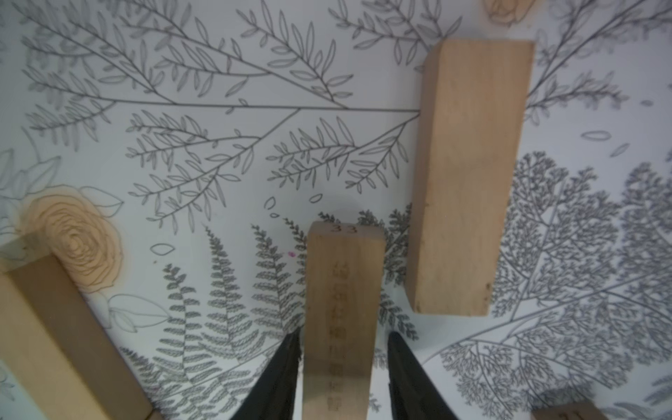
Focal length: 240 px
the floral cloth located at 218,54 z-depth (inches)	3.1
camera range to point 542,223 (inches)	3.4
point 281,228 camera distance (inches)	3.5
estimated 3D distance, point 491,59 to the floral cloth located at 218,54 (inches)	3.3
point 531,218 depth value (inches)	3.4
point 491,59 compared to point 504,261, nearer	point 491,59
